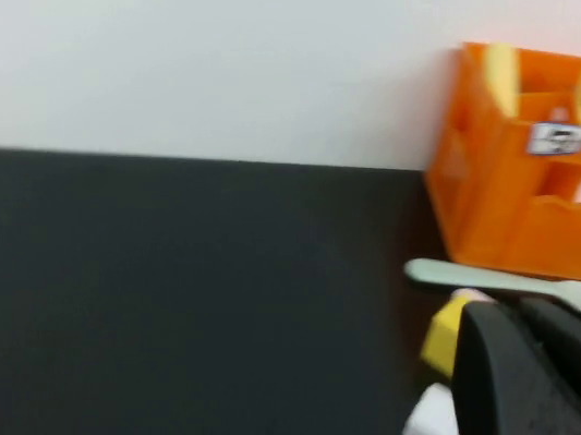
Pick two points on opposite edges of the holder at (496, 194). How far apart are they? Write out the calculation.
True size ≈ 18.7 cm
Edge pixels: (515, 47), (515, 273)
Size in the image = 273 - 47 = 226 px
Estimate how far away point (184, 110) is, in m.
0.561
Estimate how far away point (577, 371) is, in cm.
9.0
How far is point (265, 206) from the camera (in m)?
0.532
